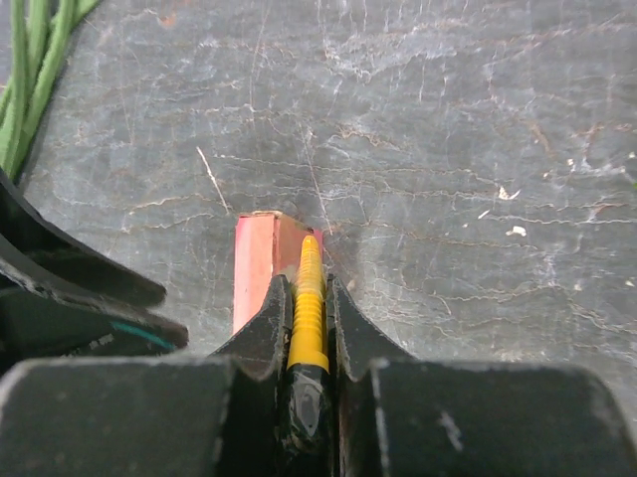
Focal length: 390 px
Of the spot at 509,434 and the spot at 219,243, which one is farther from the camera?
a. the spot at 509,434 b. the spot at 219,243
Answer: b
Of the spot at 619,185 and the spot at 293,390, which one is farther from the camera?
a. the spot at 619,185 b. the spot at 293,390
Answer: a
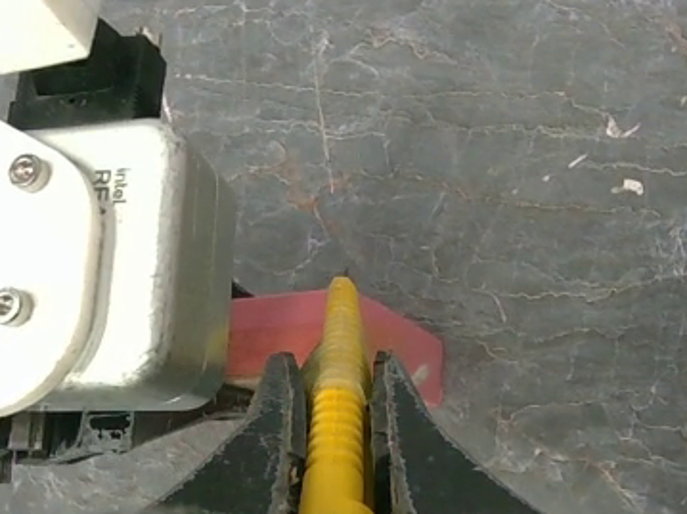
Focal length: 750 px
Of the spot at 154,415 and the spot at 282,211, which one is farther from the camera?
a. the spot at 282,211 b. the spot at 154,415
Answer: a
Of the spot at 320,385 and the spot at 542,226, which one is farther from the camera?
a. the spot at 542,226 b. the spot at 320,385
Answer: a
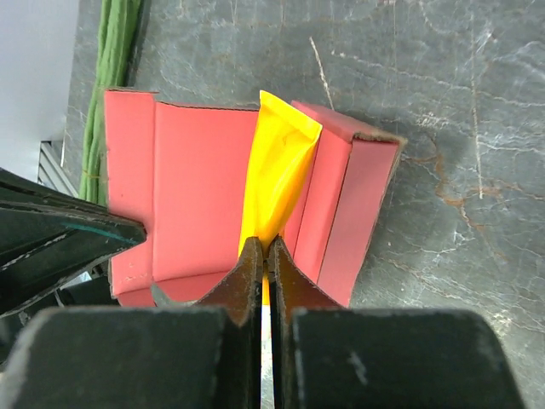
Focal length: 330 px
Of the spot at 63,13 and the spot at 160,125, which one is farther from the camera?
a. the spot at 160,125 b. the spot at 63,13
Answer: b
